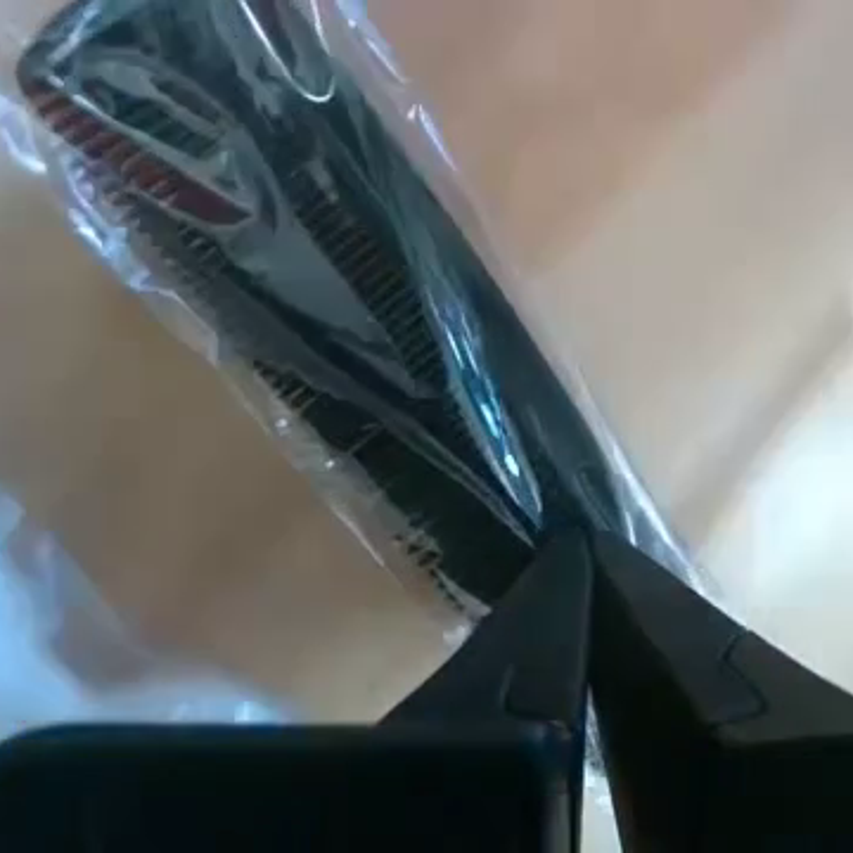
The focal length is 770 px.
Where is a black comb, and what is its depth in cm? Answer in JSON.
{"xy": [238, 157], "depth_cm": 7.6}
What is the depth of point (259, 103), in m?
0.08
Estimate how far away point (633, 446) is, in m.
0.11
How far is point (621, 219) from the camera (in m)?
0.10
